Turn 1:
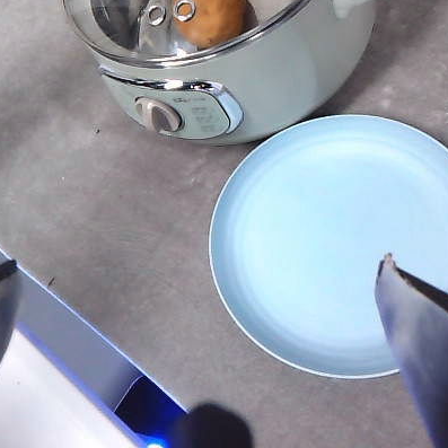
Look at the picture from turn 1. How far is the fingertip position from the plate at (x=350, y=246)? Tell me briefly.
Something like 28.1 centimeters.
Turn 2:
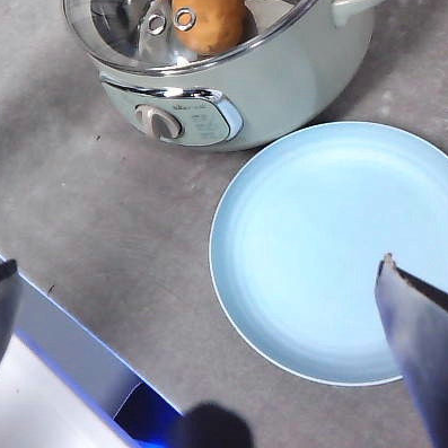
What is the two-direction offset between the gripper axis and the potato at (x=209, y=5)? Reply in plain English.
0.8 centimeters to the right and 5.2 centimeters up to line up with the potato at (x=209, y=5).
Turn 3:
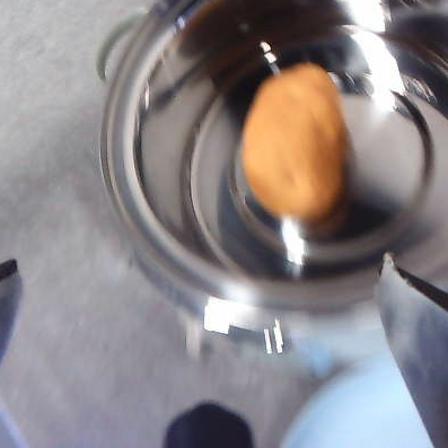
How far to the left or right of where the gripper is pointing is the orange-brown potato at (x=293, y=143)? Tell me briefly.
5.3 centimeters to the right, more or less.
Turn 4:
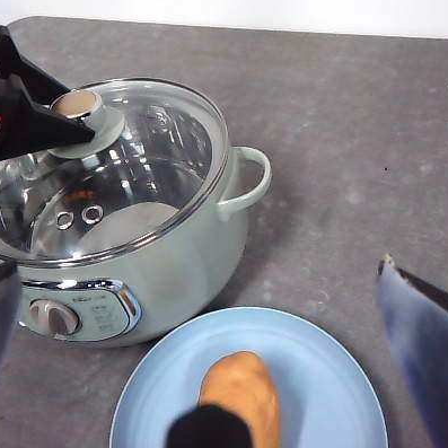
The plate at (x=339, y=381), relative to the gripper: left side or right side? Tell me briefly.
The answer is right.
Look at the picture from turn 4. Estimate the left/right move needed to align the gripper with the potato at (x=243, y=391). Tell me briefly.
3.0 centimeters to the right or so.
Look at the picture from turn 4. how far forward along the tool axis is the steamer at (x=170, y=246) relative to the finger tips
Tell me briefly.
Around 22.5 centimeters to go.
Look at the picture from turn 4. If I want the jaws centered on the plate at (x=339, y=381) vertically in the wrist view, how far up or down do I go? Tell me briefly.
Looks like 22.4 centimeters down.
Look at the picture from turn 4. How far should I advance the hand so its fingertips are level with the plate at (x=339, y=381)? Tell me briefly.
19.9 centimeters ahead.
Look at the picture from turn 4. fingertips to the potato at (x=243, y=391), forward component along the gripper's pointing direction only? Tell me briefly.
The potato at (x=243, y=391): 16.1 centimeters.
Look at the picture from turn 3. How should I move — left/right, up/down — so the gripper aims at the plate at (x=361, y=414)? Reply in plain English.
9.6 centimeters to the right and 17.1 centimeters down in the gripper's own frame.
